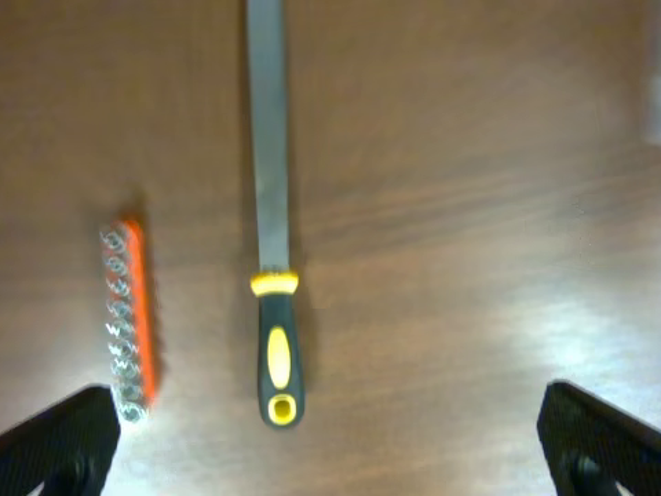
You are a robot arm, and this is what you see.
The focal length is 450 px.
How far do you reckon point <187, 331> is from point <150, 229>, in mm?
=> 65 millimetres.
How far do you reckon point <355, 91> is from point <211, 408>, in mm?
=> 212 millimetres.
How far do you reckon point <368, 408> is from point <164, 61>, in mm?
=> 238 millimetres.
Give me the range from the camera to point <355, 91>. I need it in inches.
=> 9.0 inches.
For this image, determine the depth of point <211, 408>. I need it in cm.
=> 28.7 centimetres.
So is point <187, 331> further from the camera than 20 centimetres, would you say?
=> Yep.
